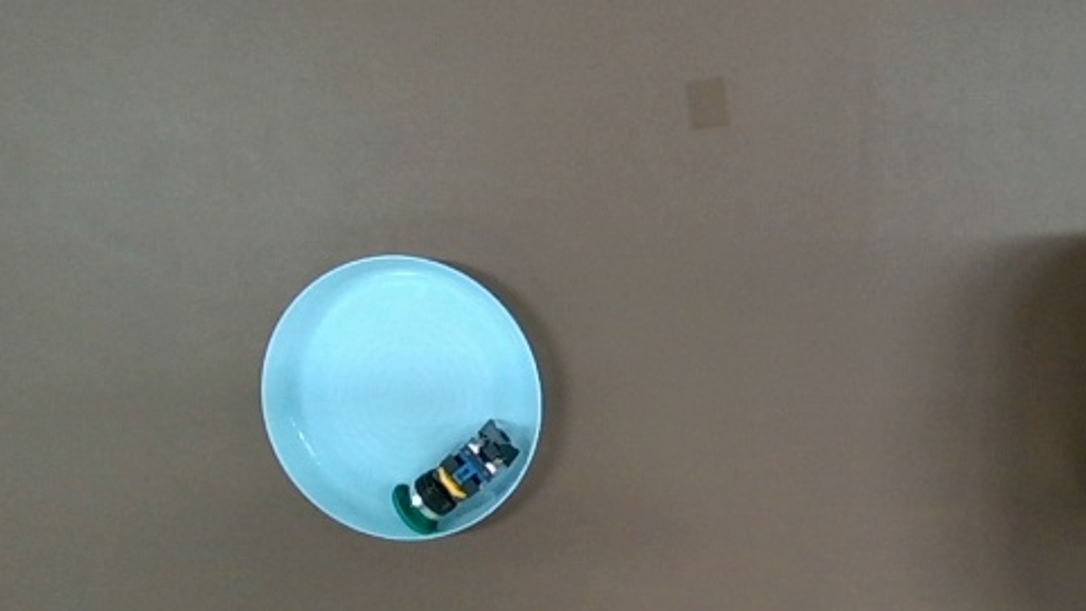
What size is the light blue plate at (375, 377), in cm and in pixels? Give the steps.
Physical span ≈ 18.3 cm
Edge pixels: (403, 255), (403, 539)
Span in pixels = 539 − 255 = 284 px
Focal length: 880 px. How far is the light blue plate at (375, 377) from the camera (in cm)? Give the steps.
Distance from the camera = focal length × physical span / span in pixels = 880 × 18.3 / 284 = 56.7 cm
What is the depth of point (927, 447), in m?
0.543
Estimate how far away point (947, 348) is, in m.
0.534
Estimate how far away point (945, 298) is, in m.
0.530
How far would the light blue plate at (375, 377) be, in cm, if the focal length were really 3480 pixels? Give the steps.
Distance from the camera = focal length × physical span / span in pixels = 3480 × 18.3 / 284 = 224.2 cm
